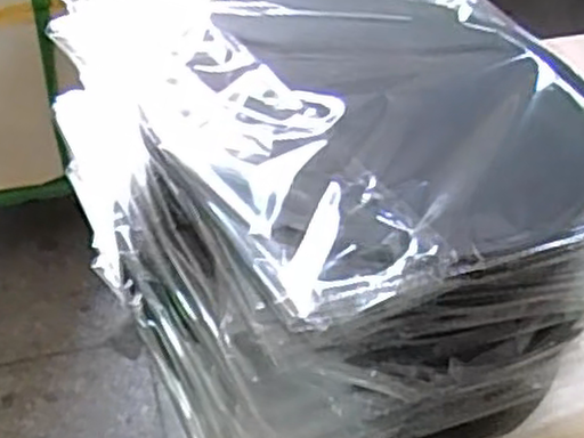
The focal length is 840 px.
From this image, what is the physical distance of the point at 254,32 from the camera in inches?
18.92

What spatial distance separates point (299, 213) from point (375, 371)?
0.090 metres

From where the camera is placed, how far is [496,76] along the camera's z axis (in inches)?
19.19

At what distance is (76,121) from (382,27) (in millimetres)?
222

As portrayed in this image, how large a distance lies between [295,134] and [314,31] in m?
0.103

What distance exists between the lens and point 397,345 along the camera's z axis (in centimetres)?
41.3

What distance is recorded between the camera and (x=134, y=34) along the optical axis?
1.743 ft

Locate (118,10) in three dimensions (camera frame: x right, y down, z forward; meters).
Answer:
(-0.110, -0.132, 0.516)

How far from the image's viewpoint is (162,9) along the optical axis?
0.519 m

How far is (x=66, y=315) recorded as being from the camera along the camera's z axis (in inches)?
65.79

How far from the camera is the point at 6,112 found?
1485 mm

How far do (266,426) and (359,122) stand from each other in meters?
0.158

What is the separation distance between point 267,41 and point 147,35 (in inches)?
3.79

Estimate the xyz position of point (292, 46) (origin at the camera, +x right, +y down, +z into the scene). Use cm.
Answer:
(0.0, -10.0, 47.9)

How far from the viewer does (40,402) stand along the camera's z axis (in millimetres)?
1495

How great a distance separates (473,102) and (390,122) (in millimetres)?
55

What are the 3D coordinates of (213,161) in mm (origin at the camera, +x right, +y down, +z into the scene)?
(-38, -28, 396)

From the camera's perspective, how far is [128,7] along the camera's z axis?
20.24 inches
